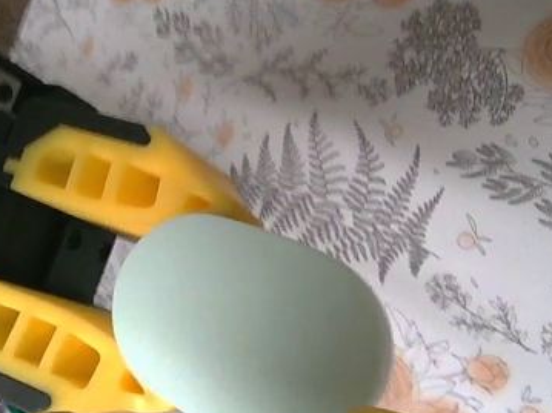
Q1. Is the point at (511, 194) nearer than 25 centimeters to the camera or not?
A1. No

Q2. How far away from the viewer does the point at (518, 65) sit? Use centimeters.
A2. Approx. 32.0 centimeters

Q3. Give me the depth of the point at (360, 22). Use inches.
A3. Approx. 14.8 inches

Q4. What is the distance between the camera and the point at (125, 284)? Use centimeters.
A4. Approx. 12.8 centimeters

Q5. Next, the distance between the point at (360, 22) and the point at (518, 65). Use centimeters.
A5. Approx. 9.9 centimeters

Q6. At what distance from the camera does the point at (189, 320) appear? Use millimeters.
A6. Approx. 122 millimeters

